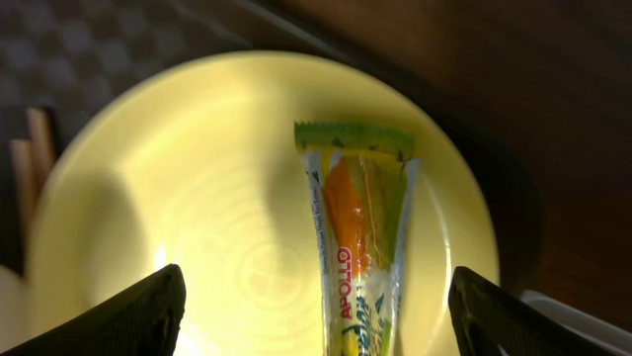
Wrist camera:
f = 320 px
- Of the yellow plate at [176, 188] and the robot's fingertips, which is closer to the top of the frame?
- The yellow plate at [176, 188]
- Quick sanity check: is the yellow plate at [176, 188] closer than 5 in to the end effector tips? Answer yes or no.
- Yes
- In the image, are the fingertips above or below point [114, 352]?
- Above
